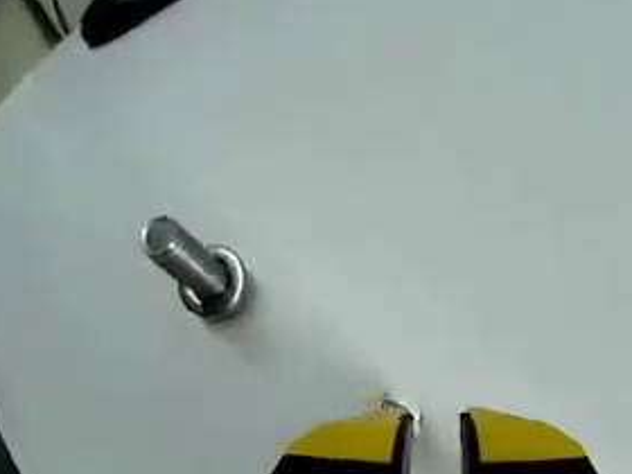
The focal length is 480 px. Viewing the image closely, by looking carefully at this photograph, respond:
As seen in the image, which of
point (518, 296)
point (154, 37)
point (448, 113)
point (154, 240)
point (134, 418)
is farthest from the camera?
point (154, 37)

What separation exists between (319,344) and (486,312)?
0.263ft

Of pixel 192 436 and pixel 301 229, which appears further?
pixel 301 229

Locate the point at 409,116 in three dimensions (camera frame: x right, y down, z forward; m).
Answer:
(0.054, -0.071, 0.268)

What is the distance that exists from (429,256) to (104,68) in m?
0.316

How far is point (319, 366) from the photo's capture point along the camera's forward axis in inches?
8.64

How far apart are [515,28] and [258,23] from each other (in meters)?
0.191

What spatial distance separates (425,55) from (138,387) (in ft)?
0.865

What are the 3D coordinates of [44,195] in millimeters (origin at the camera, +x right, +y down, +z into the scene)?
(-209, -26, 317)

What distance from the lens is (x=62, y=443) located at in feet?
0.763

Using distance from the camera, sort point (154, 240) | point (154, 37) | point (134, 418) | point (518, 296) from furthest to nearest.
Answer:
point (154, 37), point (134, 418), point (518, 296), point (154, 240)

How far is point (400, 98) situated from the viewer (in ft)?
0.901

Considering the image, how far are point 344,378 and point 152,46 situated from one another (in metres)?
0.305

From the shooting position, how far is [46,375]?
0.831 feet

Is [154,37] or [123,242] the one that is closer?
[123,242]

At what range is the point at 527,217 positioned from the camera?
224mm

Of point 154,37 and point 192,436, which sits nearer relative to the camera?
point 192,436

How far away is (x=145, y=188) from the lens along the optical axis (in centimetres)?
29.2

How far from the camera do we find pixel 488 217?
0.229 metres

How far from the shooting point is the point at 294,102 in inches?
11.50

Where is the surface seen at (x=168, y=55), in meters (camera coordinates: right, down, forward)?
(-0.124, -0.139, 0.349)

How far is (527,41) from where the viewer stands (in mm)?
274

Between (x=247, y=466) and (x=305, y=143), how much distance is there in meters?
0.179
